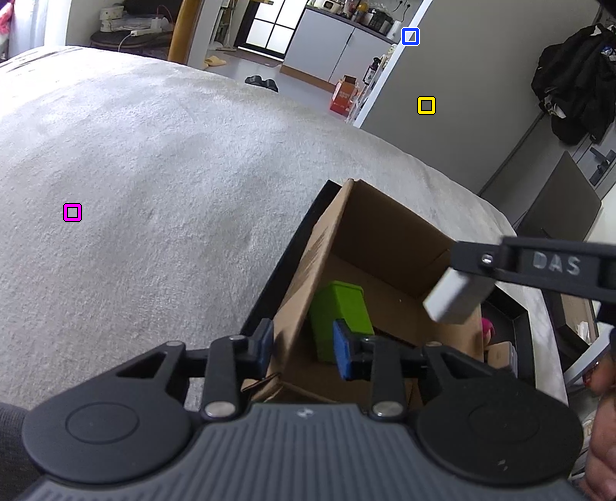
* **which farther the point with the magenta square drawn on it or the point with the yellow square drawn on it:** the point with the yellow square drawn on it
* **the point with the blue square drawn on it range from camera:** 107.9 centimeters
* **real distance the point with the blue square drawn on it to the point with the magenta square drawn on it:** 160.5 centimeters
